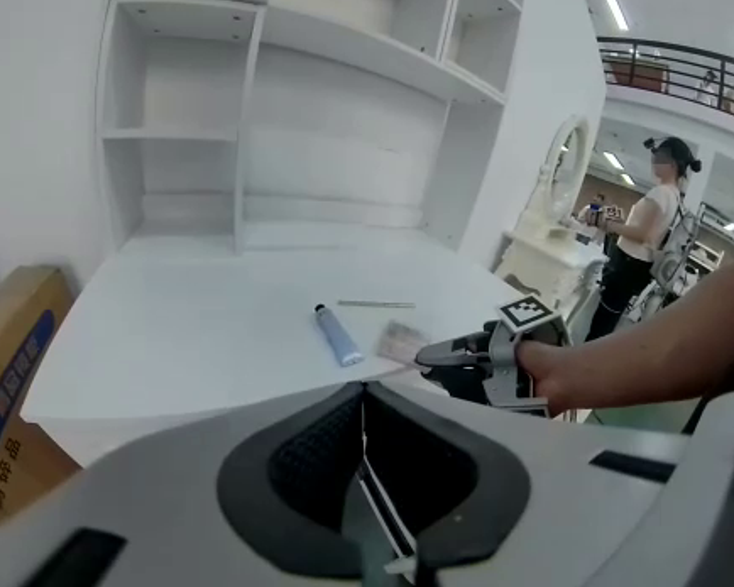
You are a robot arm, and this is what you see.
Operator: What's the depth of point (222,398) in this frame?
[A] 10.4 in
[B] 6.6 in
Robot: [A] 10.4 in
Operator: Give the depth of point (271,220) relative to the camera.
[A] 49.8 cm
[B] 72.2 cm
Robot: [B] 72.2 cm
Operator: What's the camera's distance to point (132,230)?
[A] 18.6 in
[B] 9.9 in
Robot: [A] 18.6 in
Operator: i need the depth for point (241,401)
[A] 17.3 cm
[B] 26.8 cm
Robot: [B] 26.8 cm
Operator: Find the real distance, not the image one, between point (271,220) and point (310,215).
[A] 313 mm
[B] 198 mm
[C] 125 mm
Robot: [C] 125 mm
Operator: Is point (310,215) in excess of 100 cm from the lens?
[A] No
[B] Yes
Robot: [A] No
